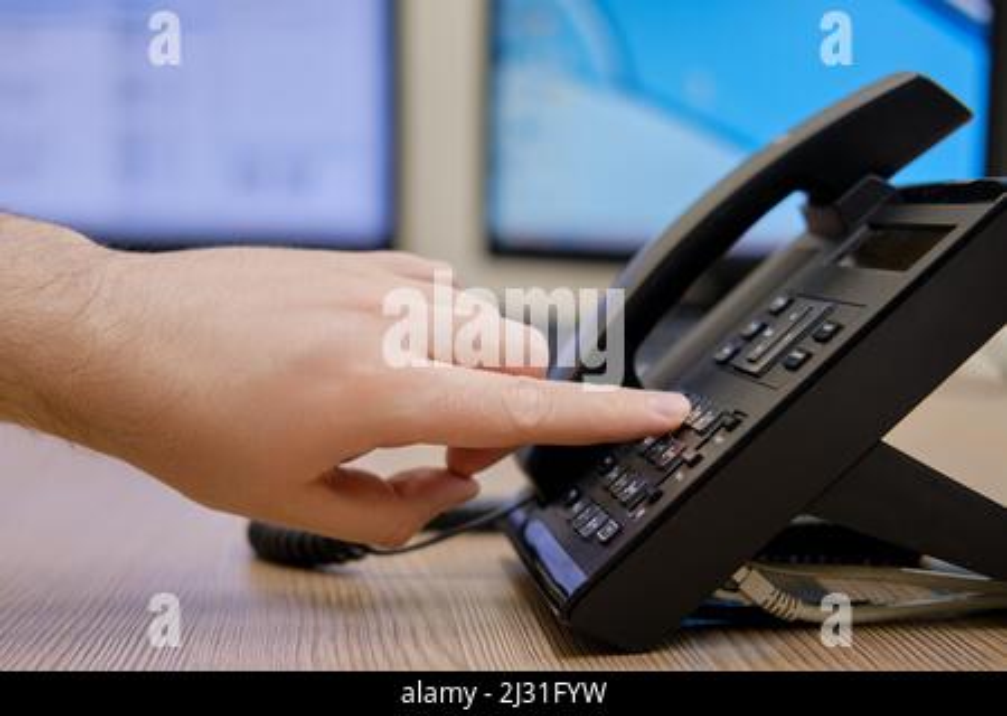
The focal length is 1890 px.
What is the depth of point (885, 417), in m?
0.54
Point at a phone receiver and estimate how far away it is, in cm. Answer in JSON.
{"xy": [750, 195], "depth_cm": 68.0}
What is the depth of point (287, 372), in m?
0.56
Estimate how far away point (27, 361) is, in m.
0.58
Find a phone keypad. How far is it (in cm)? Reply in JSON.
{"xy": [647, 473], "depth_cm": 56.3}
